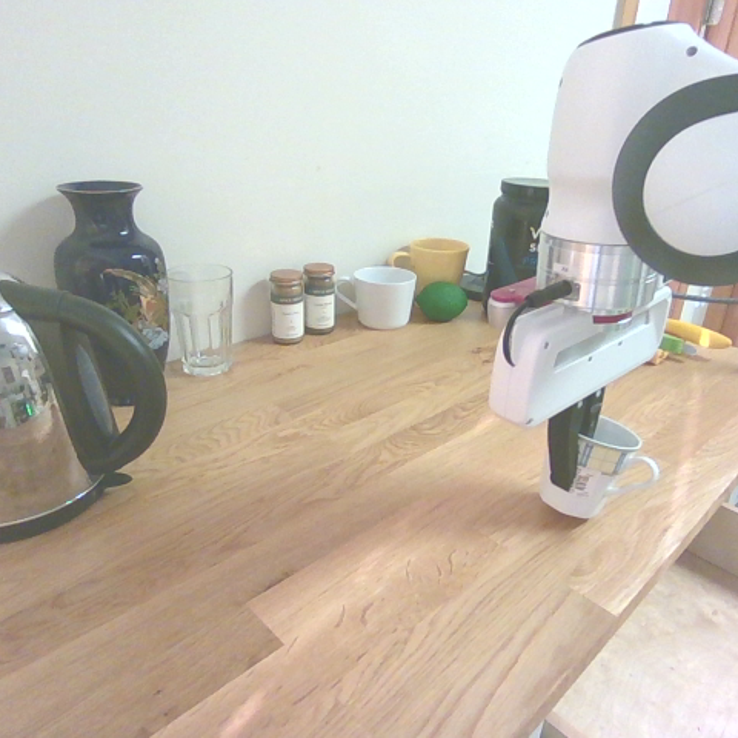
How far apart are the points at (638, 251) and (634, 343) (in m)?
0.187
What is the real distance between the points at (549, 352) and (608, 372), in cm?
9.6
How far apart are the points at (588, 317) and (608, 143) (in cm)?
11.9
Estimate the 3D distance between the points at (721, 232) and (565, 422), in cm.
23.8
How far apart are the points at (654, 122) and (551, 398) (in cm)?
20.0
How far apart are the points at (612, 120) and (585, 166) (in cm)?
3.1
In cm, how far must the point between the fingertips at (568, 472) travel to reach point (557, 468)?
1.3
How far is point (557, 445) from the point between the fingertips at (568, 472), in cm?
3.7
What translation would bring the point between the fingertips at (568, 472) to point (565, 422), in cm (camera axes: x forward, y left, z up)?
-4.0, 1.5, 4.9
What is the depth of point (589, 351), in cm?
45.1
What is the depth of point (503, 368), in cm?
42.2
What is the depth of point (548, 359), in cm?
41.4
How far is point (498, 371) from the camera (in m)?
0.426
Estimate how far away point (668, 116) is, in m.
0.289
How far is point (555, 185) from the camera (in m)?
0.417
